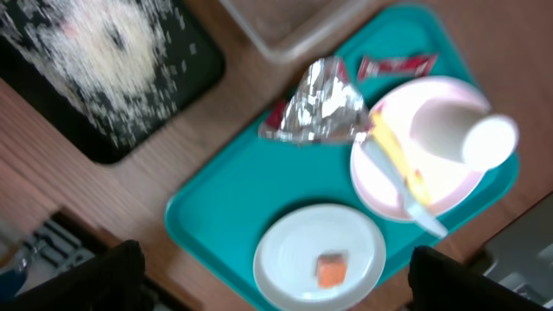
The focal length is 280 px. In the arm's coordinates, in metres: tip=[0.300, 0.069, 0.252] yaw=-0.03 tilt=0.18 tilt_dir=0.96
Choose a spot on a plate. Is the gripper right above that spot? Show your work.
Plate: pixel (327, 228)
Where the gripper would land: (256, 121)
Offset right in the picture ≈ 0.096 m
Offset up in the picture ≈ -0.152 m
Picture right, in the arm's axes = (cos(yaw), sin(yaw)) = (cos(-0.03), sin(-0.03)) = (1.000, -0.030)
Picture up, in the arm's axes = (-sin(yaw), cos(yaw)) = (0.030, 1.000)
Move = offset right · picture right + offset up · picture up = 0.096 · (1.000, -0.030) + (-0.152) · (0.030, 1.000) = (0.091, -0.155) m
New position = tip + move = (0.300, 0.069) + (0.091, -0.155) = (0.391, -0.086) m
Length of the move = √(0.091² + (-0.155)²) = 0.180 m
Lined up (within 0.02 m)? 0.180 ≥ 0.02, so no
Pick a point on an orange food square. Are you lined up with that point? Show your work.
Orange food square: pixel (331, 263)
Where the gripper would land: (256, 121)
Offset right in the picture ≈ 0.100 m
Offset up in the picture ≈ -0.197 m
Picture right, in the arm's axes = (cos(yaw), sin(yaw)) = (cos(-0.03), sin(-0.03)) = (1.000, -0.030)
Picture up, in the arm's axes = (-sin(yaw), cos(yaw)) = (0.030, 1.000)
Move = offset right · picture right + offset up · picture up = 0.100 · (1.000, -0.030) + (-0.197) · (0.030, 1.000) = (0.094, -0.200) m
New position = tip + move = (0.300, 0.069) + (0.094, -0.200) = (0.394, -0.131) m
Length of the move = √(0.094² + (-0.200)²) = 0.221 m
Lined up (within 0.02 m)? 0.221 ≥ 0.02, so no
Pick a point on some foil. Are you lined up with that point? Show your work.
Foil: pixel (323, 117)
Where the gripper would land: (256, 121)
Offset right in the picture ≈ 0.075 m
Offset up in the picture ≈ 0.008 m
Picture right, in the arm's axes = (cos(yaw), sin(yaw)) = (cos(-0.03), sin(-0.03)) = (1.000, -0.030)
Picture up, in the arm's axes = (-sin(yaw), cos(yaw)) = (0.030, 1.000)
Move = offset right · picture right + offset up · picture up = 0.075 · (1.000, -0.030) + 0.008 · (0.030, 1.000) = (0.075, 0.006) m
New position = tip + move = (0.300, 0.069) + (0.075, 0.006) = (0.375, 0.075) m
Length of the move = √(0.075² + 0.006²) = 0.075 m
Lined up (within 0.02 m)? 0.075 ≥ 0.02, so no
